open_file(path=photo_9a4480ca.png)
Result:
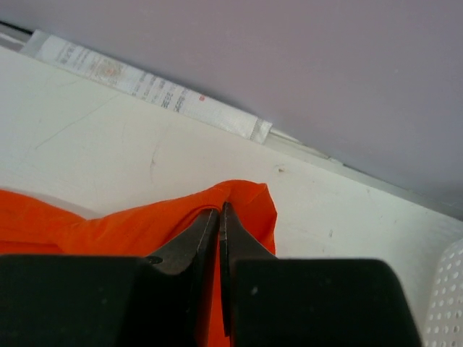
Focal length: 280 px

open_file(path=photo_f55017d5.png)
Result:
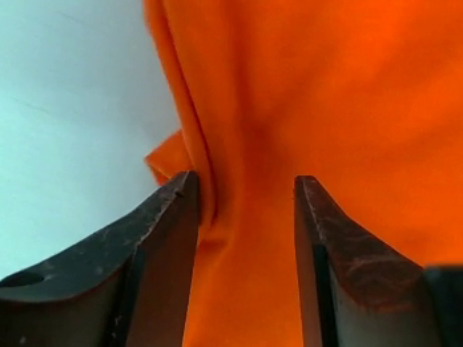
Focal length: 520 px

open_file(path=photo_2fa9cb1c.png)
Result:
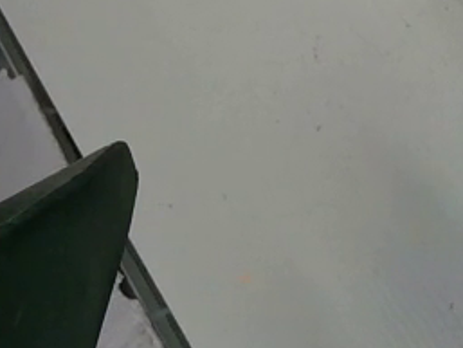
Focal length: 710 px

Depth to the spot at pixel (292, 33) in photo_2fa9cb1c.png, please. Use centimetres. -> 32.4
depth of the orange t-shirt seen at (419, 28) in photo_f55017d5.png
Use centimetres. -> 15.6
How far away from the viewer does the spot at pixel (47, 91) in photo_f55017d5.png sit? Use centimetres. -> 18.3
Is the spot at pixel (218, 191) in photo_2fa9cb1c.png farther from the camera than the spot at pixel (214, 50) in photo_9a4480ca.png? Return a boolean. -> True
